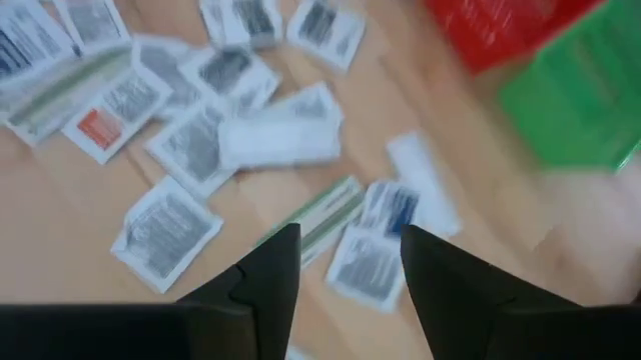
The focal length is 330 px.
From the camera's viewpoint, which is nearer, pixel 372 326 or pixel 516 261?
pixel 372 326

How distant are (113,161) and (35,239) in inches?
2.25

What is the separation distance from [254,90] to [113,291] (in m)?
0.15

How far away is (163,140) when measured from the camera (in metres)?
0.21

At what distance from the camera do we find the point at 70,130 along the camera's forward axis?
0.19 m

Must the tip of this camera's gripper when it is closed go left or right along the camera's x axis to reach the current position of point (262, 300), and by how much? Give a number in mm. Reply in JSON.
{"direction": "left", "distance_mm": 22}

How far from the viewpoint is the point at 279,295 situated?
76mm

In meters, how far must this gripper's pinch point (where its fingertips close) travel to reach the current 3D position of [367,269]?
0.13

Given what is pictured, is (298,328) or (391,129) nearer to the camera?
(298,328)

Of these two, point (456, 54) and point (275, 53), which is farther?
point (456, 54)

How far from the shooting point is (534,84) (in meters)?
0.26

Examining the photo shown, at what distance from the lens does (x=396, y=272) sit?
0.779ft

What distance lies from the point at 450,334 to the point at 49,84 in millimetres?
244

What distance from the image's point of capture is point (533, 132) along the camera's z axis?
286 mm

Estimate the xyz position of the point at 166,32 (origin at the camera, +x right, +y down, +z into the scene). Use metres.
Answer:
(-0.106, -0.102, 0.221)

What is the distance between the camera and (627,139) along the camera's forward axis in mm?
285

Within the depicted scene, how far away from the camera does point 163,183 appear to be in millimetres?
202

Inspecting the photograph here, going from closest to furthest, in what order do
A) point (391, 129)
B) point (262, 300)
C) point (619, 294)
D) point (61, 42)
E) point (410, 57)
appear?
1. point (262, 300)
2. point (61, 42)
3. point (391, 129)
4. point (410, 57)
5. point (619, 294)

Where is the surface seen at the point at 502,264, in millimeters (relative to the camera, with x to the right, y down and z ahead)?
(152, 70, 271)

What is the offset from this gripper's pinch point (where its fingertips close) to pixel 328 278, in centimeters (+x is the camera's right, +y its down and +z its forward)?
(-0.6, 4.8, 11.3)

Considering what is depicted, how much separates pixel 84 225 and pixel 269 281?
0.564 feet

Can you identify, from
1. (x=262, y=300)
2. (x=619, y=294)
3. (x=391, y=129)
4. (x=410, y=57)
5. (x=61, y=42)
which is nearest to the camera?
(x=262, y=300)

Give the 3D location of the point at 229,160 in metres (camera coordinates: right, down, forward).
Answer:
(-0.060, -0.013, 0.216)

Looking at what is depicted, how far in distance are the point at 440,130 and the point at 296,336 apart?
199mm

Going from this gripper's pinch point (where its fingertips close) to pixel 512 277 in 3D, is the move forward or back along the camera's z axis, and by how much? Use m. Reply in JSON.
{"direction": "back", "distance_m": 0.040}

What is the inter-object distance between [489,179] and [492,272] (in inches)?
9.51

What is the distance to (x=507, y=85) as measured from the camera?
11.10 inches
